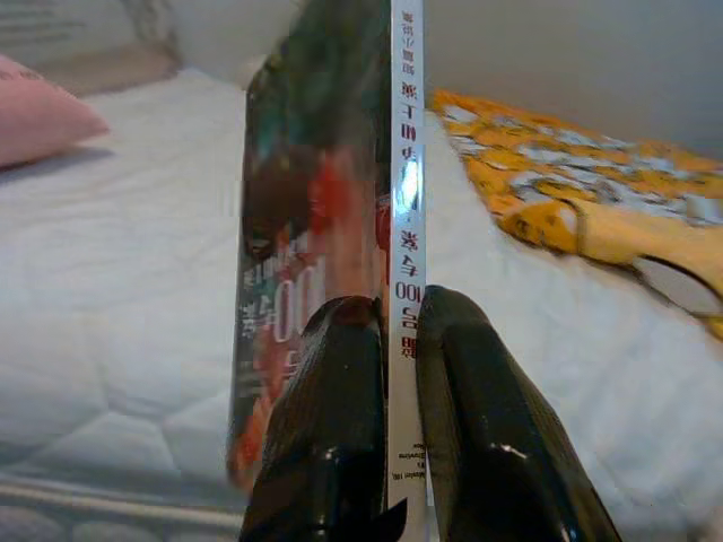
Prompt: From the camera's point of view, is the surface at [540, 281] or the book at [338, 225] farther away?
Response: surface at [540, 281]

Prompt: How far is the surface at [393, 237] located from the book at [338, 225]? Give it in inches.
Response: 2.1

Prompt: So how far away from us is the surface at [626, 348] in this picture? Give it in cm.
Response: 40.6

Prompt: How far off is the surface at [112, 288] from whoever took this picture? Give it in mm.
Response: 382

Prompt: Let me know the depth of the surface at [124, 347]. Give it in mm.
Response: 335

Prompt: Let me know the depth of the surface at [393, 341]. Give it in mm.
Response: 84

